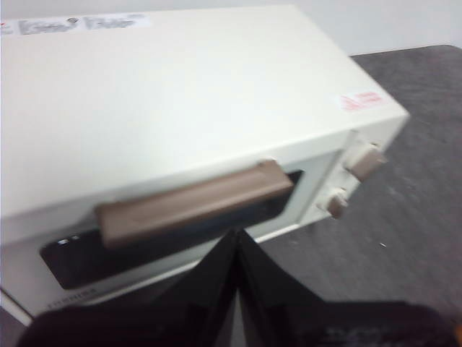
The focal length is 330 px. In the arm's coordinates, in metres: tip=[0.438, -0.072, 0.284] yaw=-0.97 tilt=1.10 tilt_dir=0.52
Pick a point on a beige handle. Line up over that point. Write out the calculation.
Beige handle: at (127, 222)
Spot straight below the gripper: (221, 311)
Gap right in the picture ~ -0.059 m
Gap up in the picture ~ 0.054 m
Picture right, in the arm's axes = (cos(yaw), sin(yaw)) = (cos(-0.97), sin(-0.97)) = (0.565, -0.825)
Picture up, in the arm's axes = (-sin(yaw), cos(yaw)) = (0.825, 0.565)
Move = gap right * picture right + gap up * picture up = -0.059 * (0.565, -0.825) + 0.054 * (0.825, 0.565) = (0.011, 0.079) m
Target = tip + move = (0.438, -0.072) + (0.011, 0.079) = (0.449, 0.007) m
Distance to move = sqrt(0.011**2 + 0.079**2) = 0.080 m
Lined up to begin with (within 0.02 m)? 0.080 >= 0.02, so no
